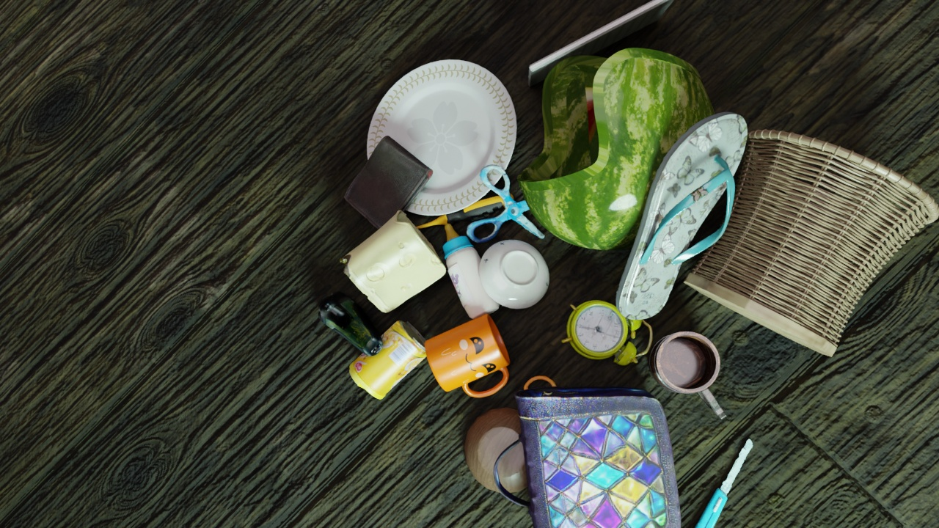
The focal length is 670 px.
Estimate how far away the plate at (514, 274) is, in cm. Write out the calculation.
Edges: (478, 275), (549, 275)
Physical size ≈ 10.0 cm
Size in the image = 549 - 478 = 71 px
Depth = focal length * physical size / size in the image = 670 * 10.0 / 71 = 94.4 cm
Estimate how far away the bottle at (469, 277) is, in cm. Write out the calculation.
Edges: (447, 224), (482, 314)
Physical size ≈ 13.9 cm
Size in the image = sqrt((482 - 447)^2 + (314 - 224)^2) = 97 px
Depth = focal length * physical size / size in the image = 670 * 13.9 / 97 = 96.0 cm
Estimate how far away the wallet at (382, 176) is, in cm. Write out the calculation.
Edges: (410, 153), (361, 215)
Physical size ≈ 11.9 cm
Size in the image = sqrt((410 - 361)^2 + (215 - 153)^2) = 79 px
Depth = focal length * physical size / size in the image = 670 * 11.9 / 79 = 100.9 cm
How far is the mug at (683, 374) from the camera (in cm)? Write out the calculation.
Edges: (651, 370), (724, 411)
Physical size ≈ 10.8 cm
Size in the image = sqrt((724 - 651)^2 + (411 - 370)^2) = 84 px
Depth = focal length * physical size / size in the image = 670 * 10.8 / 84 = 86.1 cm
